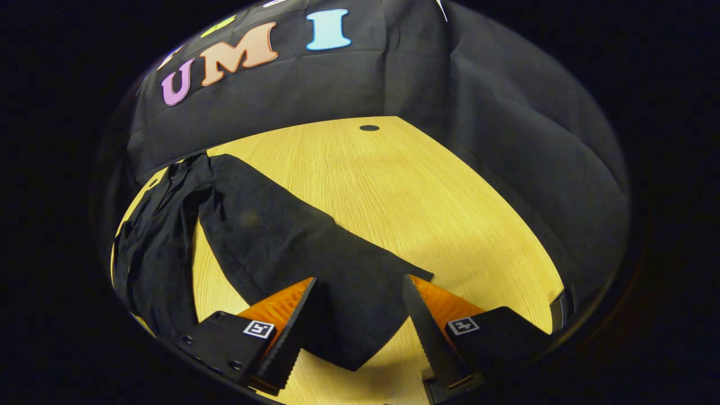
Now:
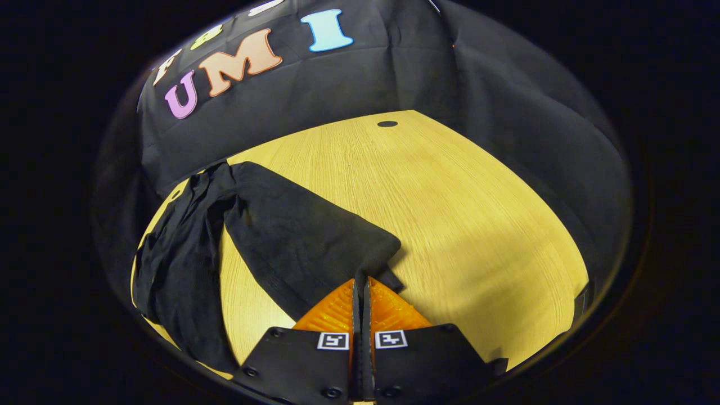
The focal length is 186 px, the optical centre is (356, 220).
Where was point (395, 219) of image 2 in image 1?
[368, 221]
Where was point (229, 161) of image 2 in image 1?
[209, 152]
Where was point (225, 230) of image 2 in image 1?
[198, 223]
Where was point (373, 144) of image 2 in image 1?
[353, 147]
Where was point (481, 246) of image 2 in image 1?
[452, 251]
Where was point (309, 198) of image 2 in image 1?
[284, 196]
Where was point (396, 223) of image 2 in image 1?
[370, 224]
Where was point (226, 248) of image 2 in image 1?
[200, 241]
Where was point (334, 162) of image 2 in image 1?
[312, 162]
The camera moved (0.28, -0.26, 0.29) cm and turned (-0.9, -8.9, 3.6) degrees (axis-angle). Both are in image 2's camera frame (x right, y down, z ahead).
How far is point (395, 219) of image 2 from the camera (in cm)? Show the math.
In image 1: (368, 221)
Lens distortion: small
Corrected for the turn = (368, 221) rotated by (0.9, 8.9, -3.6) degrees = (397, 216)
Parallax in y = 216 − 219 = -3 px, too small to triangulate
Estimated depth ≈ 19.4 cm
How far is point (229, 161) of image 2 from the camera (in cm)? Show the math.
In image 1: (209, 152)
Lens distortion: too large to triangulate
Estimated depth ≈ 50.5 cm
